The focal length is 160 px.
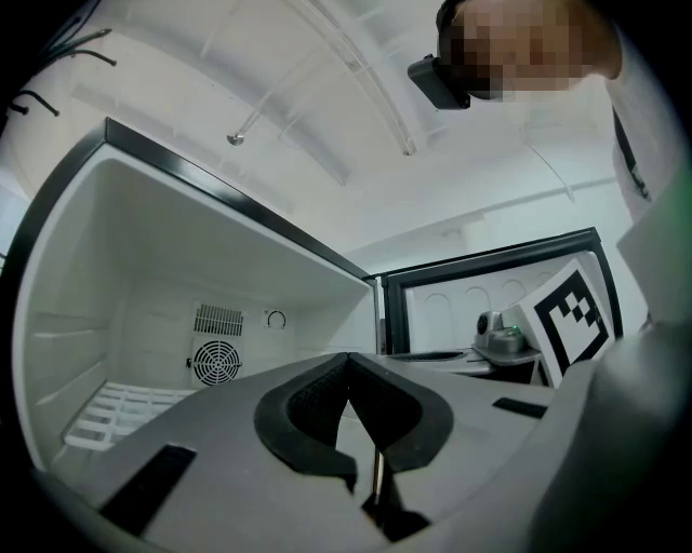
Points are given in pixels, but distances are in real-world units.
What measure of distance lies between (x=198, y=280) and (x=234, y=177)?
350.1cm

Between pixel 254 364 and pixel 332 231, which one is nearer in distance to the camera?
pixel 254 364

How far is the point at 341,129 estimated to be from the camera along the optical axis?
201.3 centimetres

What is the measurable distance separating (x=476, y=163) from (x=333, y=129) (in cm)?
221.0

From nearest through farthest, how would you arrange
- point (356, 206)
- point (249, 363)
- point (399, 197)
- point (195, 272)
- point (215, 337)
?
point (195, 272) < point (215, 337) < point (249, 363) < point (399, 197) < point (356, 206)

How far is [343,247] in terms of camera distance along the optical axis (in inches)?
107.15

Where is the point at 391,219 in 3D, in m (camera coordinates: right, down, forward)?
(0.687, -0.851, 2.360)

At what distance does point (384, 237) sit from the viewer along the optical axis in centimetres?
238.2

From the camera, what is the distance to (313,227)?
127.10 inches

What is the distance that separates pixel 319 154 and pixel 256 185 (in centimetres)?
141.4

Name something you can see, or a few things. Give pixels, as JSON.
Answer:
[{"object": "white wire shelf", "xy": [108, 412]}]

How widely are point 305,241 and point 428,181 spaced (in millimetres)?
2700

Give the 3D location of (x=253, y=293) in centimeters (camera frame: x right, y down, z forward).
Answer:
(-17.0, 3.2, 27.3)

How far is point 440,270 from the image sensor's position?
24.2cm

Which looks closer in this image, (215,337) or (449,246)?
(215,337)

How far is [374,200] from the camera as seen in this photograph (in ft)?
8.47

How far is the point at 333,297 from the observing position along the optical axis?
312 mm

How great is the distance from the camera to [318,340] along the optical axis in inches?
12.90
